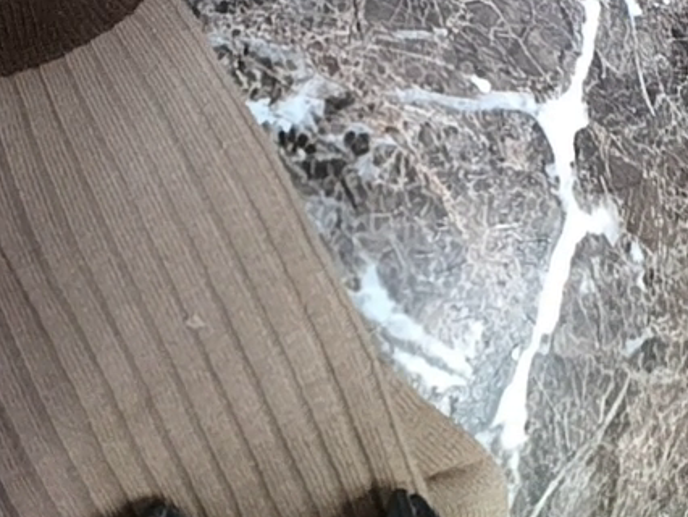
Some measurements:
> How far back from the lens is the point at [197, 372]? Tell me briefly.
Close to 9.9 cm.
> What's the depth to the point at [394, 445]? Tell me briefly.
It's roughly 10.5 cm from the lens.
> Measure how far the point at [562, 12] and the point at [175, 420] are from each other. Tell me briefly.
About 14.1 cm apart.
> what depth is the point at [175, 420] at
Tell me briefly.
It's 9.7 cm away.
